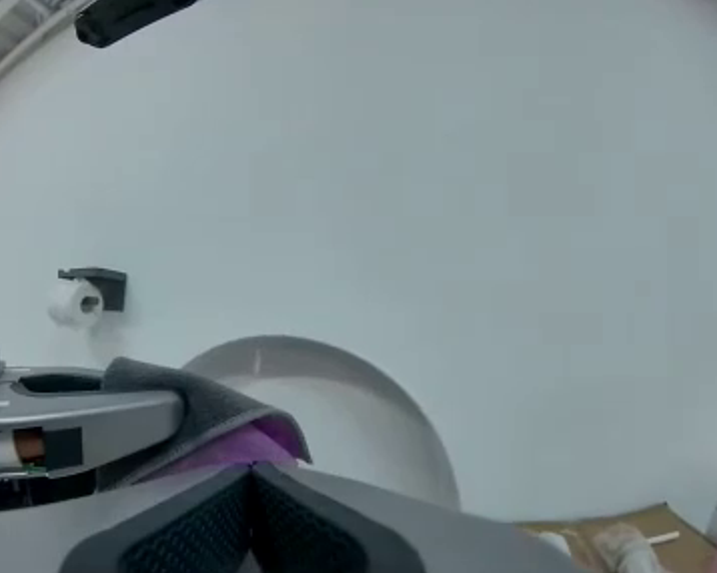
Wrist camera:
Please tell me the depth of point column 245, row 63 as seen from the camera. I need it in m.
Roughly 0.649 metres.
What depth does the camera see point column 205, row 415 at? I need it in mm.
It's about 131 millimetres away.
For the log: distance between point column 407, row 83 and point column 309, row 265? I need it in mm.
It comes to 446 millimetres.
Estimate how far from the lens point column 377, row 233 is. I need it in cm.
Close to 56.6 centimetres.
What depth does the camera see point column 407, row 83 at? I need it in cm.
It's roughly 61.6 centimetres from the lens.
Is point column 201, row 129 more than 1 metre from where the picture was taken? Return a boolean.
False
